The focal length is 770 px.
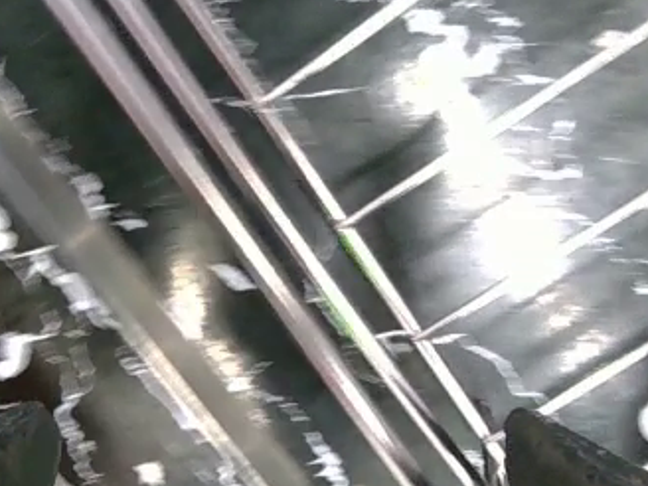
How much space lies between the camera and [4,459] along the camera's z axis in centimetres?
11.5

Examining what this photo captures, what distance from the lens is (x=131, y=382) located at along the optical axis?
195mm

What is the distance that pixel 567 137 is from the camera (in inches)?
7.31

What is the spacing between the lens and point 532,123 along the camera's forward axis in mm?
185

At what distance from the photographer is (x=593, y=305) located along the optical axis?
19.5 cm

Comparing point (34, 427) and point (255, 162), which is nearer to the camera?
point (34, 427)

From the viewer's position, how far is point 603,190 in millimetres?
189

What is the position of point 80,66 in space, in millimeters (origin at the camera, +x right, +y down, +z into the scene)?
(-56, -40, 177)

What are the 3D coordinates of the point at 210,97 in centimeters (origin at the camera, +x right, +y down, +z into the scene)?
(-2.6, -3.3, 18.0)

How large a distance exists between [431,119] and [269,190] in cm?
4.1

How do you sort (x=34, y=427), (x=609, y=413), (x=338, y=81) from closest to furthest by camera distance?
(x=34, y=427) → (x=338, y=81) → (x=609, y=413)

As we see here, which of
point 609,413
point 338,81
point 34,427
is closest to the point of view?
point 34,427

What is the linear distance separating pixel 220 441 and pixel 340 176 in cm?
7.6

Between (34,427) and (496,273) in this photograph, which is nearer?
(34,427)

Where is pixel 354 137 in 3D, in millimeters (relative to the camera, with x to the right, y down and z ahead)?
(7, -24, 184)

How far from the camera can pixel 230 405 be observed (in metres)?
0.20

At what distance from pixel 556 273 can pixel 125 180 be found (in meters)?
0.11

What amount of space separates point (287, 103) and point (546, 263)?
0.243 feet

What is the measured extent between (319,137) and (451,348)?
0.06 metres

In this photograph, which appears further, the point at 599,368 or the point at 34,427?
the point at 599,368

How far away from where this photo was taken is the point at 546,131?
0.18 metres

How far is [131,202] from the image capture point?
0.18 metres

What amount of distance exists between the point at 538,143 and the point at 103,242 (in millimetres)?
106
